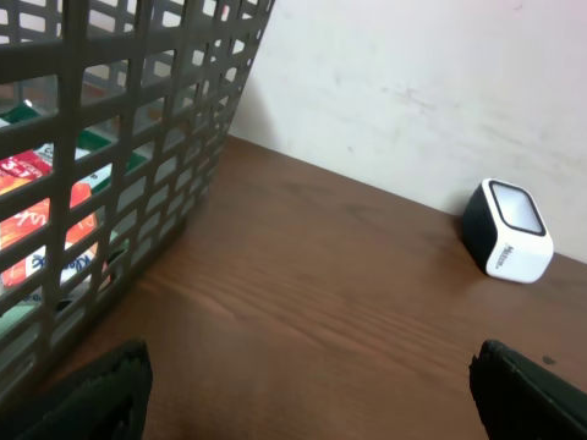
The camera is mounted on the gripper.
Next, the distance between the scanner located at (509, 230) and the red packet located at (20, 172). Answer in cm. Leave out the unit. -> 50.2
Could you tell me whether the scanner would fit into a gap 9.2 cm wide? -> no
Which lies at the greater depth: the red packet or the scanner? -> scanner
